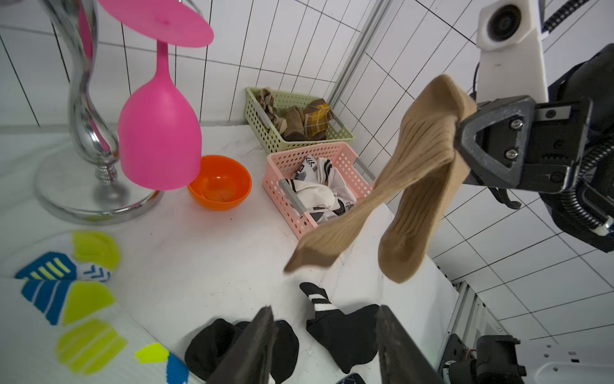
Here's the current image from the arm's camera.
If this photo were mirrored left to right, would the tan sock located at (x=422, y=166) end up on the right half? No.
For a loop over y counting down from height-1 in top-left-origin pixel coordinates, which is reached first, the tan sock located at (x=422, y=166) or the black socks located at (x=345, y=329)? The black socks.
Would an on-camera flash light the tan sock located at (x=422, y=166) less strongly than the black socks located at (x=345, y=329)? No.
